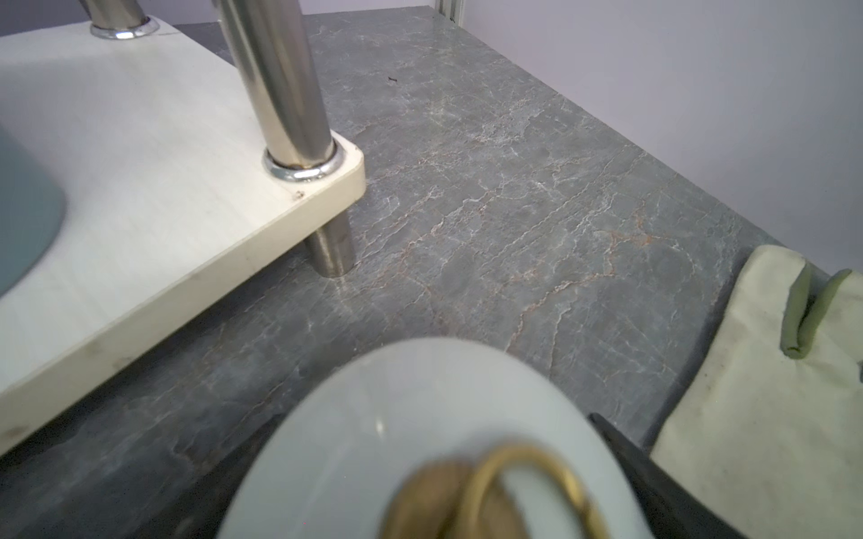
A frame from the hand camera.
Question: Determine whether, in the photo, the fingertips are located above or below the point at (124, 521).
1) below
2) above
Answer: 2) above

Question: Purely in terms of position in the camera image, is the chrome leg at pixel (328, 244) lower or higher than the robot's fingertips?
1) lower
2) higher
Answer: 2) higher

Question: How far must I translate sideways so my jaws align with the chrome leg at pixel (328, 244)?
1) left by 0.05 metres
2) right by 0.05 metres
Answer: 1) left by 0.05 metres

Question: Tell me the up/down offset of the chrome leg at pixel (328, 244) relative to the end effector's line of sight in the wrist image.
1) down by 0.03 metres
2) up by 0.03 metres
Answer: 2) up by 0.03 metres

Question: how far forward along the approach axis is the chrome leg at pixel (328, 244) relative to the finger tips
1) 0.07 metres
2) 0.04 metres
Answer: 1) 0.07 metres

